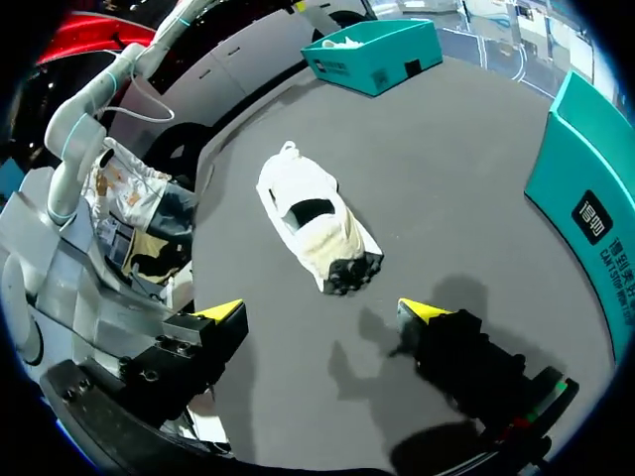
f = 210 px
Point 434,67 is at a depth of 40.7 centimeters.
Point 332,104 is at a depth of 50.5 centimeters.
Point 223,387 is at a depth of 25.8 centimeters.
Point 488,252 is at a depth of 19.6 centimeters.
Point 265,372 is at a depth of 24.9 centimeters.
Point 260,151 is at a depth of 55.2 centimeters.
